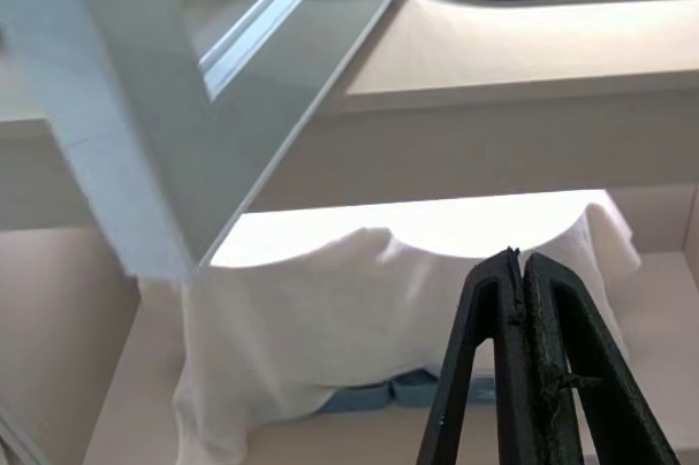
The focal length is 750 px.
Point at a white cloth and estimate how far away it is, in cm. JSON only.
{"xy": [321, 300], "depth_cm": 81.1}
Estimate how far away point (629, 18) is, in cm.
57.2
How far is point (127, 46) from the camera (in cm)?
29.2
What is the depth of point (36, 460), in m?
0.839
